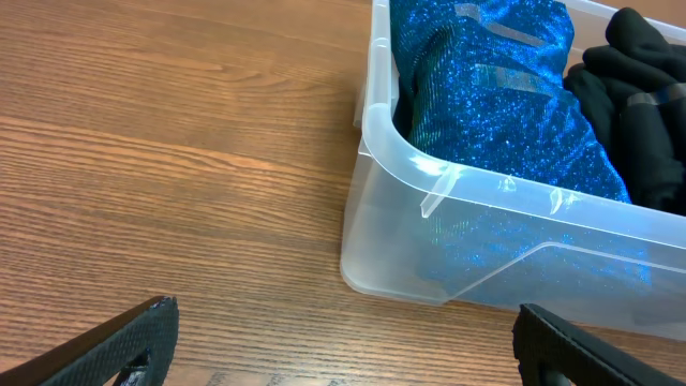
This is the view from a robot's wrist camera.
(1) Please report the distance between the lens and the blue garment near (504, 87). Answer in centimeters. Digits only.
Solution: 19.6
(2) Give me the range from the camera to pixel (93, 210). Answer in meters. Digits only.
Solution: 0.225
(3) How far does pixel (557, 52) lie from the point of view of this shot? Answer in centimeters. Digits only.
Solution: 22.4
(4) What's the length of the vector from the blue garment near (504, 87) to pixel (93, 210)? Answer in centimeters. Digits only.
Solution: 26.5
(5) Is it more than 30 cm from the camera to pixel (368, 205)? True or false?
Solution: False.
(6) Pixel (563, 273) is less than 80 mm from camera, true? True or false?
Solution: False.
